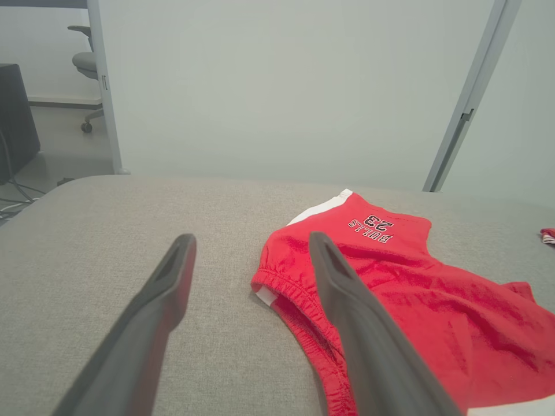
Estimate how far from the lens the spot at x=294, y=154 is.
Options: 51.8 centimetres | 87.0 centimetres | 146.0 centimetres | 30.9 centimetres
87.0 centimetres
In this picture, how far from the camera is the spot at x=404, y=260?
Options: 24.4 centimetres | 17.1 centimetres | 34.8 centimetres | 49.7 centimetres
34.8 centimetres
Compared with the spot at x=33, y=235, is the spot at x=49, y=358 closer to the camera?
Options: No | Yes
Yes
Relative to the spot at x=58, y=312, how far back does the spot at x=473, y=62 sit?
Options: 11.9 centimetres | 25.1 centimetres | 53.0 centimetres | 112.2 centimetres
53.0 centimetres
